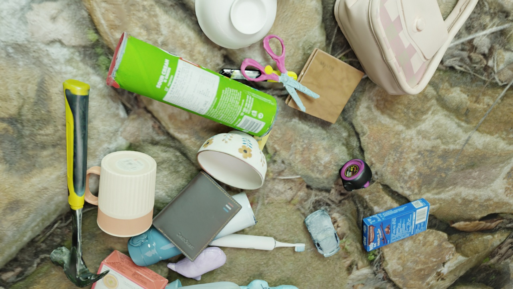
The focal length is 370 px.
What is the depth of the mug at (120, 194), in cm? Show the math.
Edge pixels: (120, 150), (120, 237)
True size across the line of sight ≈ 13.2 cm
Size in the image = 237 − 150 = 87 px
Distance = focal length × true size ÷ size in the image = 370 × 13.2 ÷ 87 = 56.1 cm
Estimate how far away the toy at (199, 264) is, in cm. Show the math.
Edge pixels: (173, 270), (222, 250)
True size across the line of sight ≈ 10.2 cm
Size in the image = √((222 − 173)² + (270 − 250)²) = 53 px
Distance = focal length × true size ÷ size in the image = 370 × 10.2 ÷ 53 = 71.2 cm
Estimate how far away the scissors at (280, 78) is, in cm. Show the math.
Edge pixels: (263, 40), (319, 97)
True size across the line of sight ≈ 12.1 cm
Size in the image = √((319 − 263)² + (97 − 40)²) = 80 px
Distance = focal length × true size ÷ size in the image = 370 × 12.1 ÷ 80 = 56.0 cm
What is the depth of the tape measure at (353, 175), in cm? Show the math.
Edge pixels: (339, 174), (372, 174)
True size across the line of sight ≈ 6.2 cm
Size in the image = 372 − 339 = 33 px
Distance = focal length × true size ÷ size in the image = 370 × 6.2 ÷ 33 = 69.5 cm
